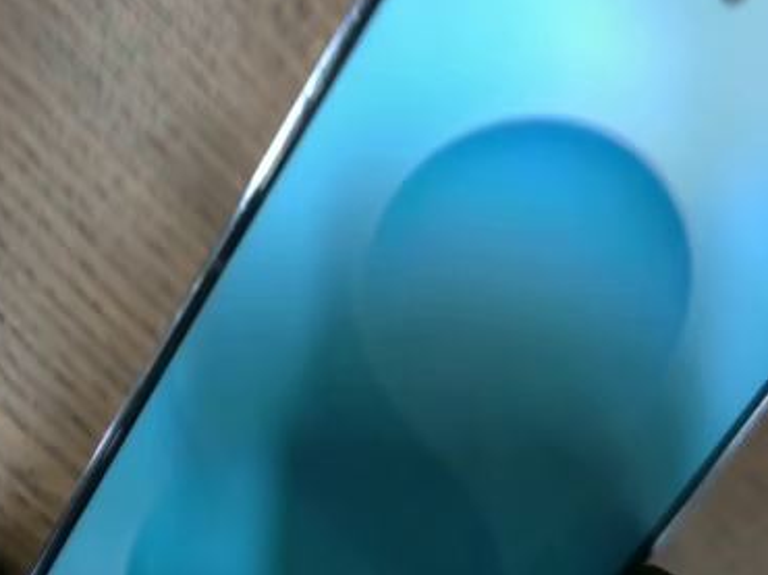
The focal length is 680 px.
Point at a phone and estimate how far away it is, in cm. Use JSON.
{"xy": [596, 177], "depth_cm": 8.5}
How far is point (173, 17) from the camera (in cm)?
8.5
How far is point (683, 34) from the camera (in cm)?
8.2
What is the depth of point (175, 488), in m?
0.093
